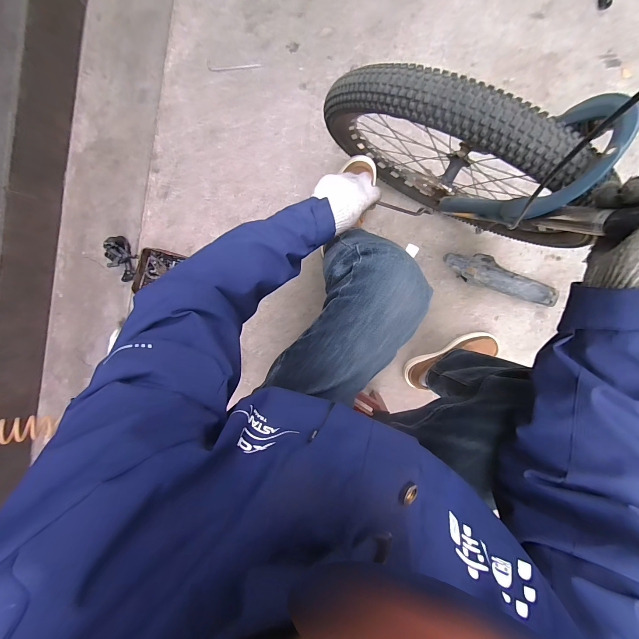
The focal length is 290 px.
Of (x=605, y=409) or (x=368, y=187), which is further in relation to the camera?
(x=368, y=187)

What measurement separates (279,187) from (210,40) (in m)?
0.44

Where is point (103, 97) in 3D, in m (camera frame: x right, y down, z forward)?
(-0.622, -0.641, 0.836)

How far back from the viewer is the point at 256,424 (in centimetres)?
27.9

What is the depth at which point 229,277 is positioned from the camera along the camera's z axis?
0.37 m

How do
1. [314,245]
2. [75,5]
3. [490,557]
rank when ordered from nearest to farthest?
[490,557] → [314,245] → [75,5]

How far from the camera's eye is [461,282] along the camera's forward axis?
856mm

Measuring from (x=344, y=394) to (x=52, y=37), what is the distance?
3.867 ft

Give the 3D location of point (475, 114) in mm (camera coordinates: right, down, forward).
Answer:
(176, -231, 327)

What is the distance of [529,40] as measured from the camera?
79.4cm

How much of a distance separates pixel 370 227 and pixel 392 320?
0.56 meters

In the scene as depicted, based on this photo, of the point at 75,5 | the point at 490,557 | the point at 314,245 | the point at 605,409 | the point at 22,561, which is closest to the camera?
the point at 22,561

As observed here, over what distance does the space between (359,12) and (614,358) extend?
103.2cm

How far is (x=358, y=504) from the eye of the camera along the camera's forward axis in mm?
205

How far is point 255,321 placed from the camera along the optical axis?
2.953 ft

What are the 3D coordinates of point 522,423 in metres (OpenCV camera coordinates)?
(0.234, 0.119, 0.333)

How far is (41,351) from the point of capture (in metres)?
0.96

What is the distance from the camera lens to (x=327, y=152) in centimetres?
84.2

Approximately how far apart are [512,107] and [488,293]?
0.64 meters

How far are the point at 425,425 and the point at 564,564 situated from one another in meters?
0.23

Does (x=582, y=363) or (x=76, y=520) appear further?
(x=582, y=363)

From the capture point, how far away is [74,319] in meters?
1.00

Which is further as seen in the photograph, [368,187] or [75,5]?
[75,5]
